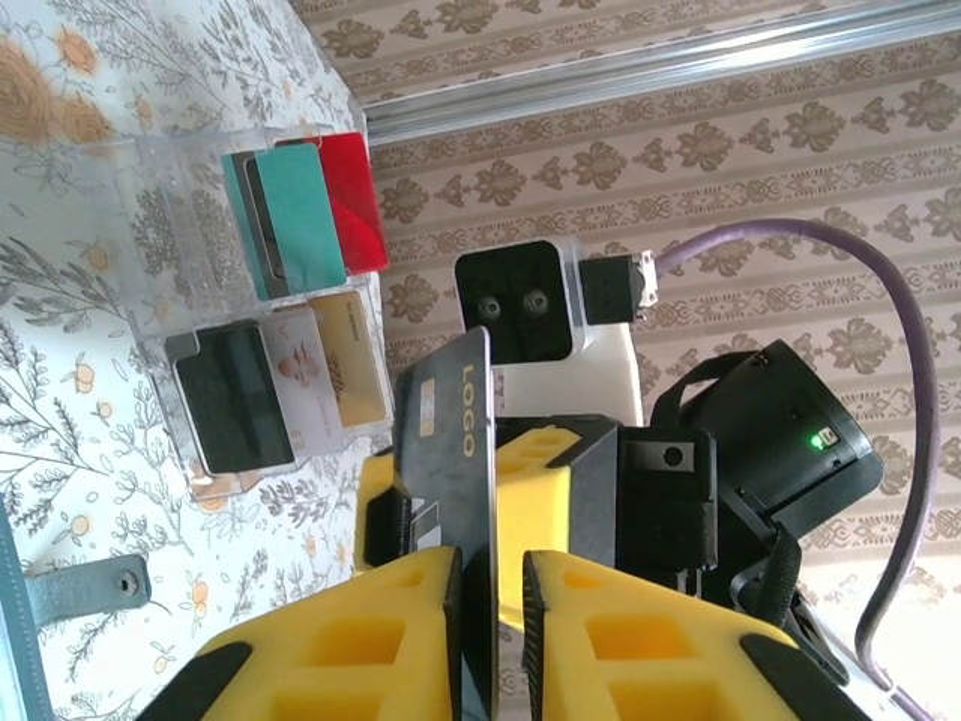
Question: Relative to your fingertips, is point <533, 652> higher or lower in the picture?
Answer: In the picture, point <533, 652> appears lower than the fingertips.

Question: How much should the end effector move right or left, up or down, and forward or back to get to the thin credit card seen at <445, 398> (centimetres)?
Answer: The fingertips need to go 1 cm left, 2 cm up and 2 cm forward.

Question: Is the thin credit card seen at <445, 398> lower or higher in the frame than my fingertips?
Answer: In the frame, the thin credit card seen at <445, 398> appears higher than the fingertips.

